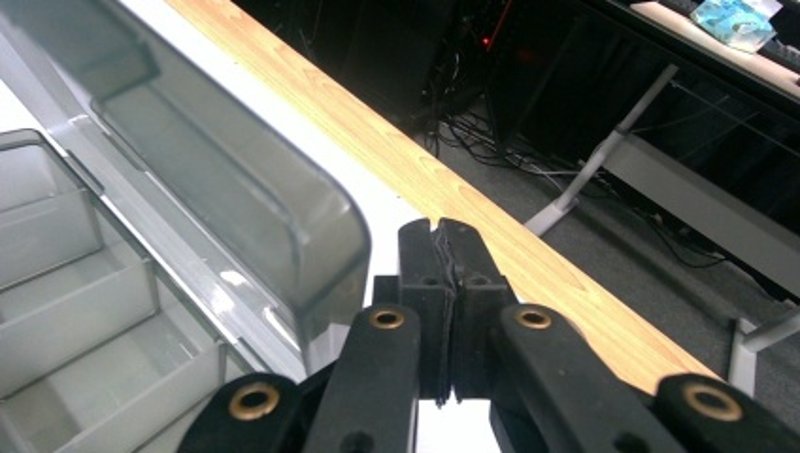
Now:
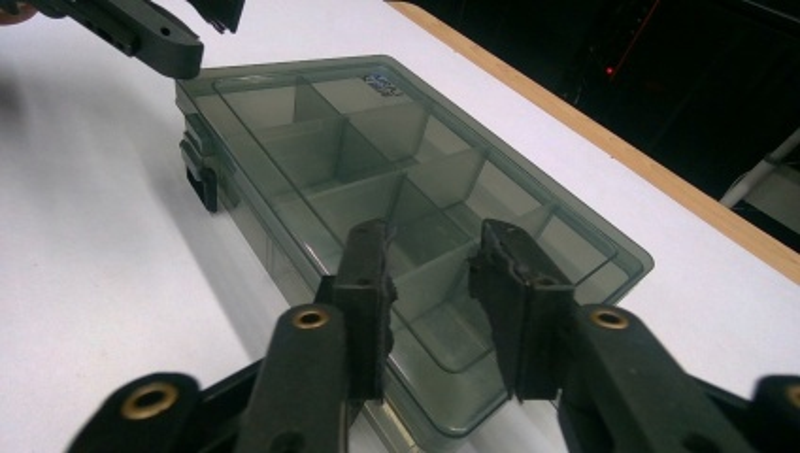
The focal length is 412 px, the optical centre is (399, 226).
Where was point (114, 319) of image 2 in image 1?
out of view
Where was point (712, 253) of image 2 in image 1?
hidden
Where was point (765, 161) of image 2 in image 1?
[615, 131]
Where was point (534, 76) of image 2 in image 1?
[408, 50]
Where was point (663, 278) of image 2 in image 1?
hidden
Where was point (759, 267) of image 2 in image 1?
hidden
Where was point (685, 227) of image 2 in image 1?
hidden
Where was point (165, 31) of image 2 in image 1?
moved
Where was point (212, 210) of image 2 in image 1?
out of view
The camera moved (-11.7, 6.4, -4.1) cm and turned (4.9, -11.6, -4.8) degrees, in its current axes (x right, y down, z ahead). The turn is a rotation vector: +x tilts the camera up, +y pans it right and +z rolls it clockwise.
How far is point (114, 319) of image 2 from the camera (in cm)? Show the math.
Same point in image 1: out of view, so can't triangulate
Depth by eye ≈ 15.0 cm
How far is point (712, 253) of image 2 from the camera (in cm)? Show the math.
Same point in image 1: hidden, so can't triangulate
Depth by eye ≈ 27.7 cm
